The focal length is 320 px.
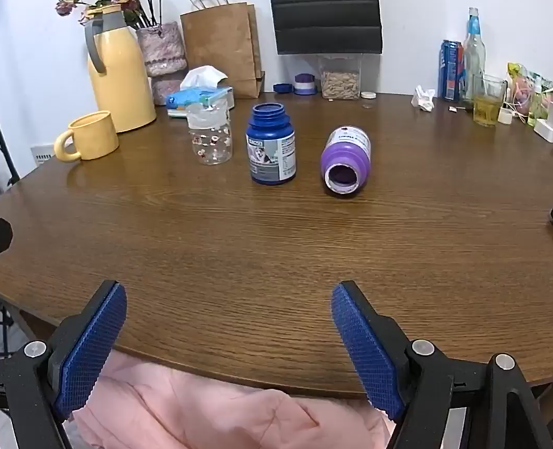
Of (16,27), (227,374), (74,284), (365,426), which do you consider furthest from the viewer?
(16,27)

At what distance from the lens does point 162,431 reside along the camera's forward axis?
0.215 meters

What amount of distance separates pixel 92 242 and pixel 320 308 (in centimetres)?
27.7

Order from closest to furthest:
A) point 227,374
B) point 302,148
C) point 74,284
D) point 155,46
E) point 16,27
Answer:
point 227,374, point 74,284, point 302,148, point 155,46, point 16,27

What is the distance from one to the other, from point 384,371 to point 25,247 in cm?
44.8

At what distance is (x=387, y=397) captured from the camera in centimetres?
7.1

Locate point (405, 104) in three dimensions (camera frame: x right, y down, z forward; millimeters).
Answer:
(330, -286, 710)

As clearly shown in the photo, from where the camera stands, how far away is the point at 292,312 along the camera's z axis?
261mm

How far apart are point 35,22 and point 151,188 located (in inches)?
43.34

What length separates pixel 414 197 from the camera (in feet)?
1.266

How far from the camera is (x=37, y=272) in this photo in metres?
0.298

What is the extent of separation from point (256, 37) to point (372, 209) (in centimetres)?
64.0

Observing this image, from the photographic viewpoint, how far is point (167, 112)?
2.330 feet

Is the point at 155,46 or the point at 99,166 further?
the point at 155,46

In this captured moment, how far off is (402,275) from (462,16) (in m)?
0.786

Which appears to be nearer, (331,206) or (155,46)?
(331,206)

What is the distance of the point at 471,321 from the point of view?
231 mm

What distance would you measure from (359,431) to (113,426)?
210 mm

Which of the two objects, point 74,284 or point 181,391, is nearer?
point 181,391

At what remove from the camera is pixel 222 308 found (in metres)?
0.266

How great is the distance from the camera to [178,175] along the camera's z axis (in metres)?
0.468

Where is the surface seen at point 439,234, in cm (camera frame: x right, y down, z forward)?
(18.4, 1.4, 32.5)

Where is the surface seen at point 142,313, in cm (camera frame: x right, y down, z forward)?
(-11.7, 8.2, 26.2)
